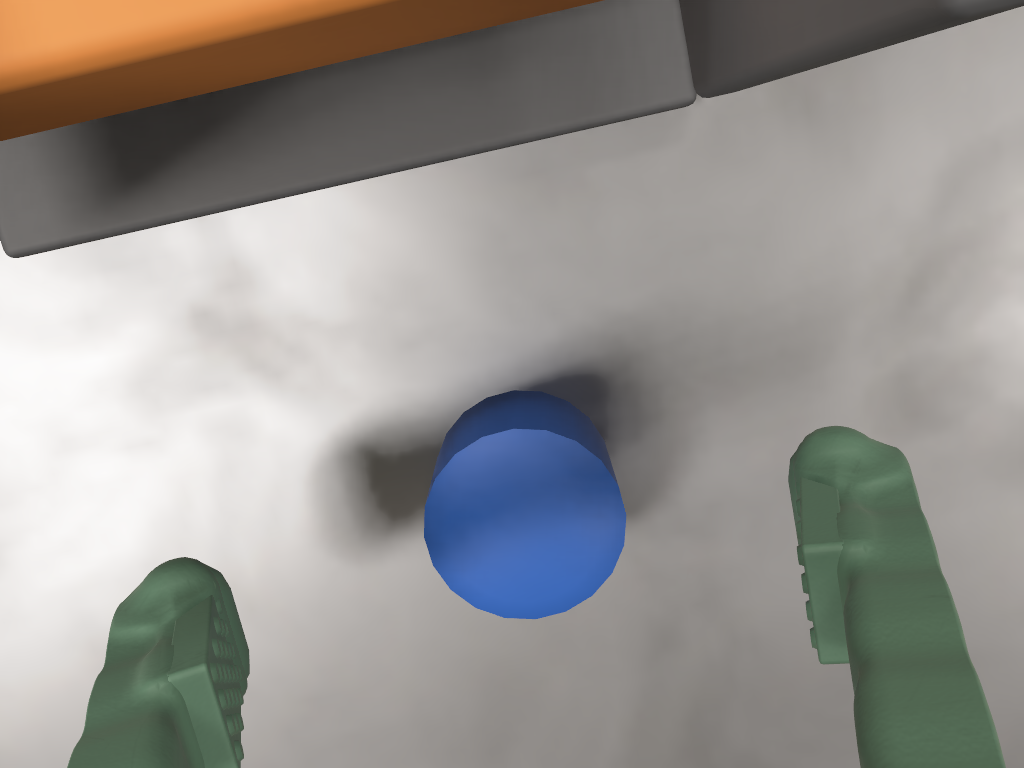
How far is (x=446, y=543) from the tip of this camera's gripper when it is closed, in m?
0.015

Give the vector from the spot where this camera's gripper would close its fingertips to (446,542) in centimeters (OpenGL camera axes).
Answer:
(-1.2, 0.1, -0.8)

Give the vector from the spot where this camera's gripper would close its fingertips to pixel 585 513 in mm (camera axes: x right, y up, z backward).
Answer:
(13, 7, -6)

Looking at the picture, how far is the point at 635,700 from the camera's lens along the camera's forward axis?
22.2 cm

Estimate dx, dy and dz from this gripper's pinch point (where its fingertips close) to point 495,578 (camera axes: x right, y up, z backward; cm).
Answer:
(-0.3, -0.6, -0.9)

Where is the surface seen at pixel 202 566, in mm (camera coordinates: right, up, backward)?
(-52, -31, -162)

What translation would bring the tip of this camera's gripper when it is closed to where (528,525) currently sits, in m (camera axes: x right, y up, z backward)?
(0.003, 0.004, -0.007)

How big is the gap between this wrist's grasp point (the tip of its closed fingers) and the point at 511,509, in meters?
0.010

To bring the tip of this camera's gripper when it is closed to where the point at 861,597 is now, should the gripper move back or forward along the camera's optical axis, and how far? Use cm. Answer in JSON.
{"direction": "back", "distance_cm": 5.5}

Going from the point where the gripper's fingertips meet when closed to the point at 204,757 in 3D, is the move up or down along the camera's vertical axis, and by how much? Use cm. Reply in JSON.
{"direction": "down", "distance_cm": 2.2}

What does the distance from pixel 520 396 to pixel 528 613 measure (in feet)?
0.145

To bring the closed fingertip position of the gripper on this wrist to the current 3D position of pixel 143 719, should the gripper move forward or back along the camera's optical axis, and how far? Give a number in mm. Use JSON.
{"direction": "back", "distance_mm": 46}

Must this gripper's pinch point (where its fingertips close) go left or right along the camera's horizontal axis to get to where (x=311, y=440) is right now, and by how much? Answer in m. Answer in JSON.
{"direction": "left", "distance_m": 0.043}

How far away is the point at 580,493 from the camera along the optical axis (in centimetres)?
17.6

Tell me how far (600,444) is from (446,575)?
4.0cm

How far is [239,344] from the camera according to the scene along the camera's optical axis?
204 mm

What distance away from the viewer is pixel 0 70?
117 millimetres

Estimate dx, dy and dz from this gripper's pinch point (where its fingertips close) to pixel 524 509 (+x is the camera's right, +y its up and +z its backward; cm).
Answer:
(0.2, 0.7, -0.6)

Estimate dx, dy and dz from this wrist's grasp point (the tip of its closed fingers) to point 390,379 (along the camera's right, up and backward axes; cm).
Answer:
(-2.6, 3.1, -3.5)

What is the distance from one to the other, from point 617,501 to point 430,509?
0.035m
